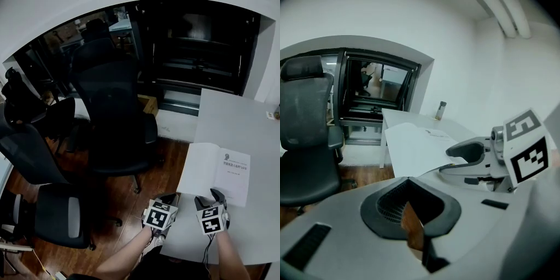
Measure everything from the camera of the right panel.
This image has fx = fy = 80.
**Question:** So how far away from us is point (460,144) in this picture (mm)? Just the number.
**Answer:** 202

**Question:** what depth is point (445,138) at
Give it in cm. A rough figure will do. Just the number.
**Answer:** 39

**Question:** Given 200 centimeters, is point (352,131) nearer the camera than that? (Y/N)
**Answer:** Y.

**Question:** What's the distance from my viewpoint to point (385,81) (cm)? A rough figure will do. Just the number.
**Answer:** 125

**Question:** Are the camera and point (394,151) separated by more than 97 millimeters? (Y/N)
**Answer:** Y.

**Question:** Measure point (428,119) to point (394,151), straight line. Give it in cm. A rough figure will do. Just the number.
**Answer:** 58

